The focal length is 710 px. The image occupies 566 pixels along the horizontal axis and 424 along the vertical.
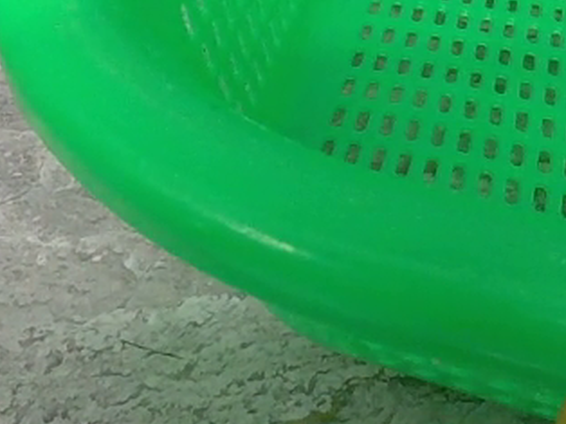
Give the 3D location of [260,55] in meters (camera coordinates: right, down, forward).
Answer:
(-0.006, -0.037, 0.167)

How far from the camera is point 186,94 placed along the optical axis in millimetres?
82

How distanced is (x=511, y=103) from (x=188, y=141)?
142mm

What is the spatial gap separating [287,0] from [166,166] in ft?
0.382

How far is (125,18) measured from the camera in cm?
8.8

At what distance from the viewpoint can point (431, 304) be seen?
7.3 centimetres

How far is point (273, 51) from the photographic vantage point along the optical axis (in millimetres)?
175

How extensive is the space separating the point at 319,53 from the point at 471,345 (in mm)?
137

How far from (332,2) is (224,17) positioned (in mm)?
74

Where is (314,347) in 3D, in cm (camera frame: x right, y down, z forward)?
(0.7, 3.0, 16.1)

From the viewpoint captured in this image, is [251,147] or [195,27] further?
[195,27]

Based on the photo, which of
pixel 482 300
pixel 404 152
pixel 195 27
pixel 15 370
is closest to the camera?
pixel 482 300

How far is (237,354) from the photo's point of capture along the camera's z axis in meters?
0.158

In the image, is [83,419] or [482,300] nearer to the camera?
[482,300]

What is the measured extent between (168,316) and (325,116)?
0.067m

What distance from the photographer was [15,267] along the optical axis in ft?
0.541

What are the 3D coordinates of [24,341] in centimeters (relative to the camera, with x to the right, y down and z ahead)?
(-5.8, 2.9, 15.5)

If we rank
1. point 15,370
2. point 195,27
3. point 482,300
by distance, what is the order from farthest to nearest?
point 15,370, point 195,27, point 482,300

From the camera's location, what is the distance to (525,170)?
0.184 m

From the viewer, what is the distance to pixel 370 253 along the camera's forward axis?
0.241 feet

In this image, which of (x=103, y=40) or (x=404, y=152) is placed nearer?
(x=103, y=40)

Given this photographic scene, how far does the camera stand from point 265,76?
0.171 meters

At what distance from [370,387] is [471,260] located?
8.9 centimetres
